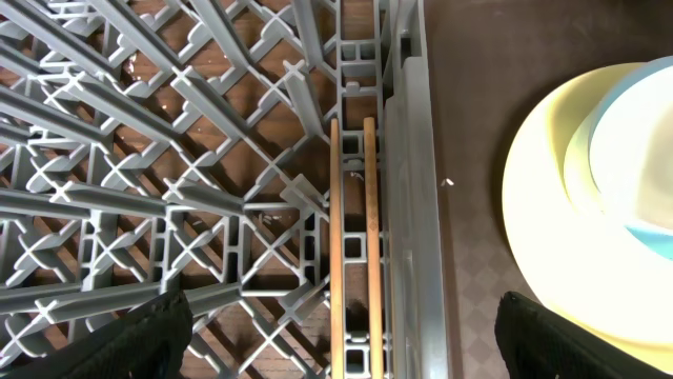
The camera's distance to point (x=381, y=241) comes out to 21.6 centimetres.
A string stretched from point (x=456, y=179) to point (x=494, y=74) would measure 8.3 centimetres.
In this image, the depth of point (x=494, y=74) is roughly 24.4 centimetres.
Point (x=133, y=65) sits 26.5 centimetres from the camera.
Judging by eye, point (x=456, y=179) is 23.2 centimetres from the camera.
